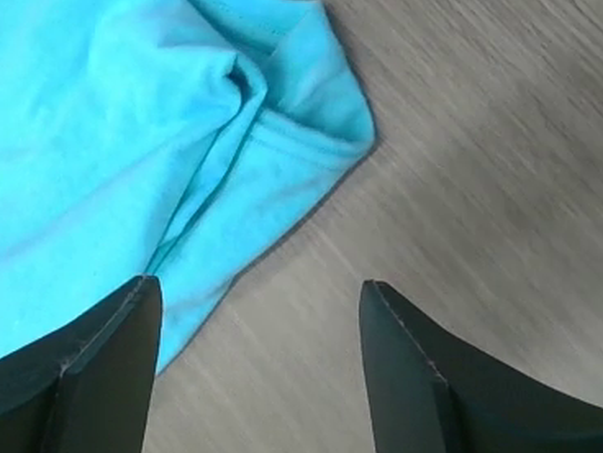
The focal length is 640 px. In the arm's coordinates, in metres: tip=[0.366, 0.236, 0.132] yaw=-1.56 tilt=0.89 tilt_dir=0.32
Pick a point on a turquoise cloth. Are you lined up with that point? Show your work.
Turquoise cloth: pixel (71, 112)
Spot straight below the gripper: (361, 255)
Gap right in the image ≈ -0.124 m
Gap up in the image ≈ 0.058 m
Image right, in the arm's axes = (cos(yaw), sin(yaw)) = (cos(-1.56), sin(-1.56)) = (0.011, -1.000)
Image up, in the arm's axes = (-sin(yaw), cos(yaw)) = (1.000, 0.011)
Move = gap right × image right + gap up × image up = -0.124 × (0.011, -1.000) + 0.058 × (1.000, 0.011) = (0.057, 0.125) m
Goal = tip + move = (0.366, 0.236) + (0.057, 0.125) = (0.423, 0.361) m
Distance to move = √(0.057² + 0.125²) = 0.137 m
Lined up (within 0.02 m)? 0.137 ≥ 0.02, so no
